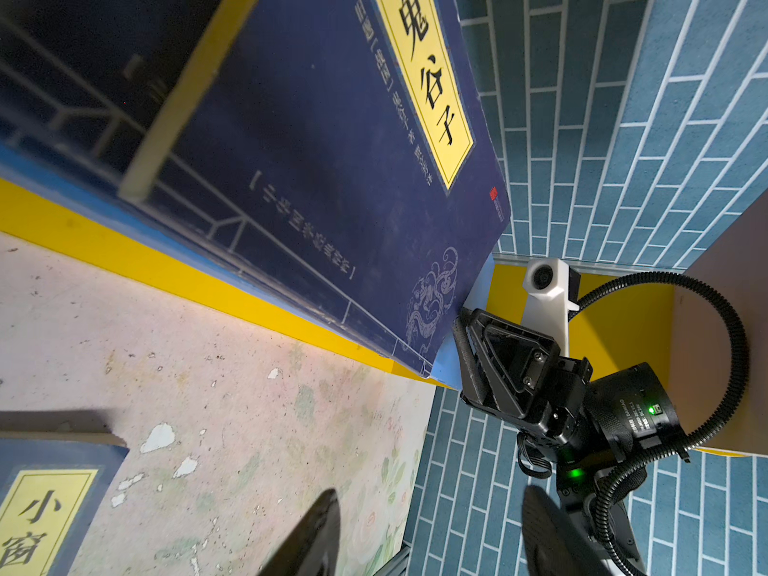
Question: If paint floods the photo upward from the bottom, does the book seen at (47,473) stay clear of it longer than the yellow label seen at (419,63)?
Answer: no

Question: If the robot's rightward approach in the camera view was meant to end in line with the book seen at (47,473), which error did it make, overshot or stopped short?
Answer: overshot

Question: To carry something from the book seen at (47,473) over to the yellow label seen at (419,63), which direction in the camera image does the arm travel, left or right?
Answer: right

